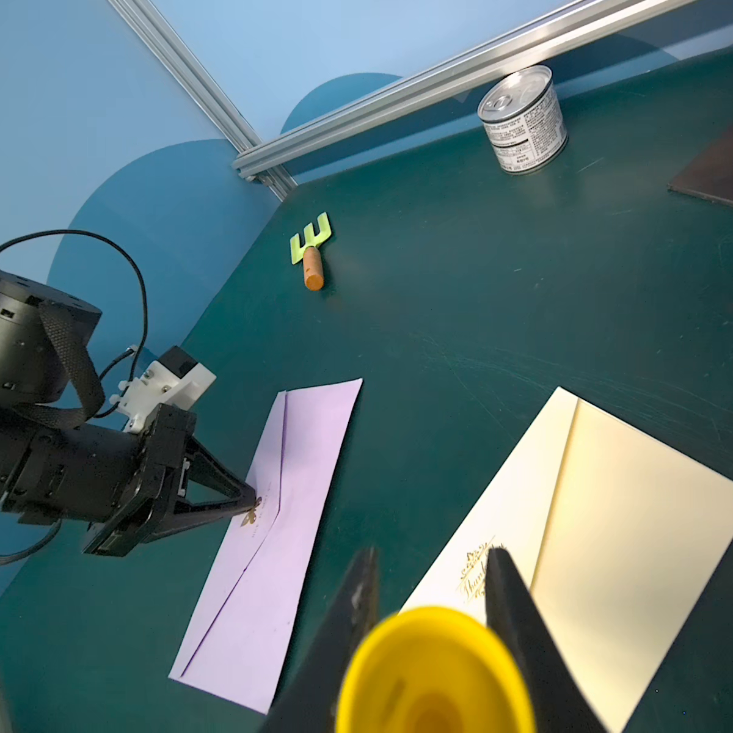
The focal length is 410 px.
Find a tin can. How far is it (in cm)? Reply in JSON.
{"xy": [525, 120], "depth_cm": 40.8}
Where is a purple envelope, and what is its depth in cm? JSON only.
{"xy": [289, 509], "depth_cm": 33.7}
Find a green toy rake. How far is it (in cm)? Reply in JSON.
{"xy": [313, 250], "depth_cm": 56.7}
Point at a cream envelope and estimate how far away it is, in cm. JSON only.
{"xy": [626, 521], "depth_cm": 21.4}
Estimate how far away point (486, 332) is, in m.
0.341
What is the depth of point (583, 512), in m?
0.227
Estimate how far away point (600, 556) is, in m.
0.211
